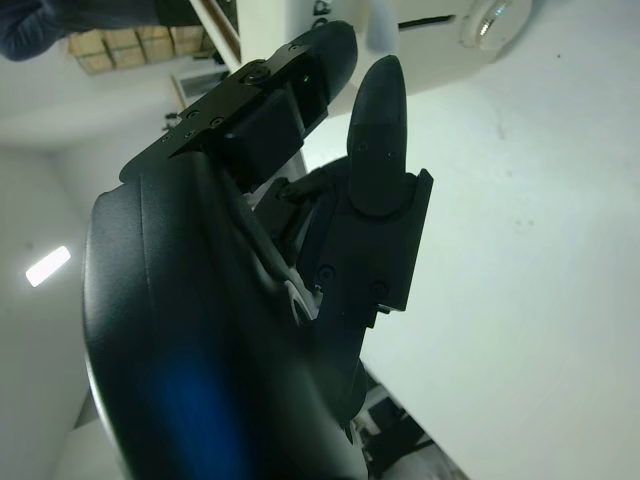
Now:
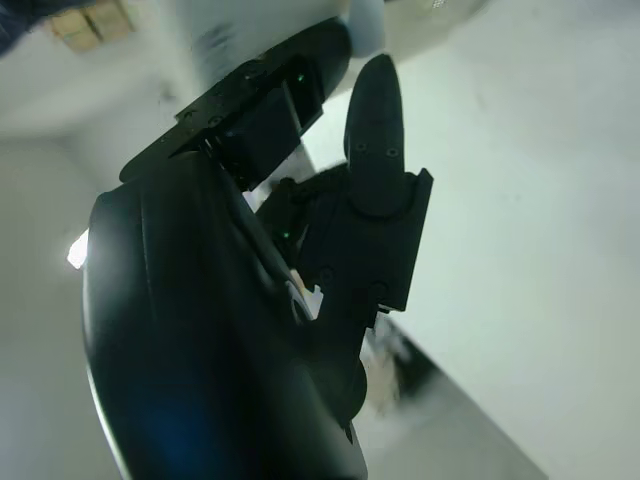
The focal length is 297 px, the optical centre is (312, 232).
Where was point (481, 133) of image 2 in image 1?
[495, 158]
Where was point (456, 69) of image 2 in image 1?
[478, 101]
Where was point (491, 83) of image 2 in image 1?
[510, 112]
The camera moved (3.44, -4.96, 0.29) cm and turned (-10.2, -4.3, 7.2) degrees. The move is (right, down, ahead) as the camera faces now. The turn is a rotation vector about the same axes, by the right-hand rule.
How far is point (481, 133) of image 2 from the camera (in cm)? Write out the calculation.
Match in image 1: (495, 158)
Lens distortion: small
Without the rotation = (495, 158) rotated by (10.2, 4.3, -7.2) degrees = (527, 65)
Shift in y = 65 - 133 = -68 px
Pixels from centre = 65 - 232 = -167 px
Depth = (focal length * move down - pixels from centre * move ahead) / shift = (297 * (-4.96) - (-167) * 0.29) / (-68) = (-1473.12 - (-48.43)) / (-68) = -1424.69 / (-68) = 21.0 cm
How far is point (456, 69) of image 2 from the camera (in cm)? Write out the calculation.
Match in image 1: (478, 101)
Lens distortion: small
Without the rotation = (478, 101) rotated by (10.2, 4.3, -7.2) degrees = (505, -3)
Shift in y = -3 - 69 = -72 px
Pixels from centre = -3 - 232 = -235 px
Depth = (focal length * move down - pixels from centre * move ahead) / shift = (297 * (-4.96) - (-235) * 0.29) / (-72) = (-1473.12 - (-68.15)) / (-72) = -1404.97 / (-72) = 19.5 cm
